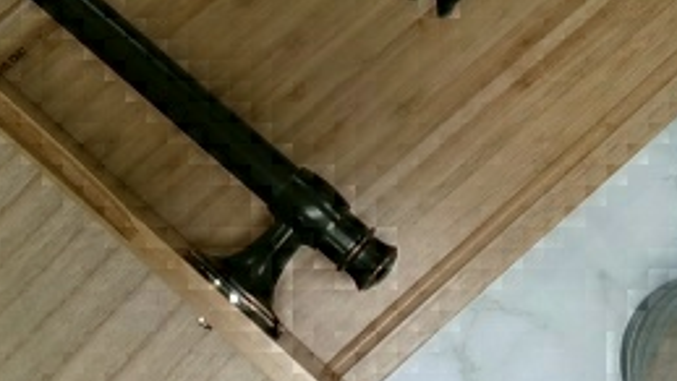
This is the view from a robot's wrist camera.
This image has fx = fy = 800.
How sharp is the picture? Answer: Somewhat blurry and blocky
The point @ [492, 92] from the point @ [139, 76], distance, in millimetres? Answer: approx. 186 mm
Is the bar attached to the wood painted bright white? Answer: No, the bar is dark, close to black.
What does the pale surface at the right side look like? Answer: It looks like white marble with faint grey veins.
